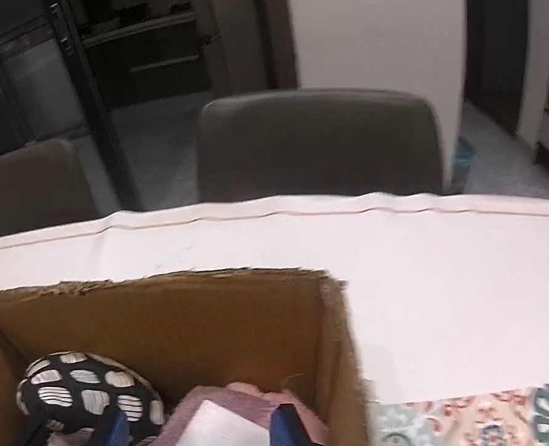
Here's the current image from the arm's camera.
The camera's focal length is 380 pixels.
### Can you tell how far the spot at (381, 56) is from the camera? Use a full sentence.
The camera is separated from the spot at (381, 56) by 1154 millimetres.

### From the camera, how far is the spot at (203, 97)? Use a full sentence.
Looking through the camera, the spot at (203, 97) is about 3097 millimetres away.

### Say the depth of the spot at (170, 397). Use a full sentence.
The distance between the lens and the spot at (170, 397) is 254 millimetres.

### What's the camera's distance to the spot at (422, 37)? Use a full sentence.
The spot at (422, 37) appears at a camera distance of 1105 millimetres.

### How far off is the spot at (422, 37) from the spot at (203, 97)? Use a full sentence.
Measured point to point, the spot at (203, 97) and the spot at (422, 37) are 2302 millimetres apart.

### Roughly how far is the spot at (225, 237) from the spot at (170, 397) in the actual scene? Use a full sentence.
The straight-line distance between the spot at (225, 237) and the spot at (170, 397) is 232 millimetres.

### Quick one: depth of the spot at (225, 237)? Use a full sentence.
The spot at (225, 237) is at a depth of 456 millimetres.

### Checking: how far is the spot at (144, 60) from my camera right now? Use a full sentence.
The spot at (144, 60) has a depth from the camera of 2896 millimetres.

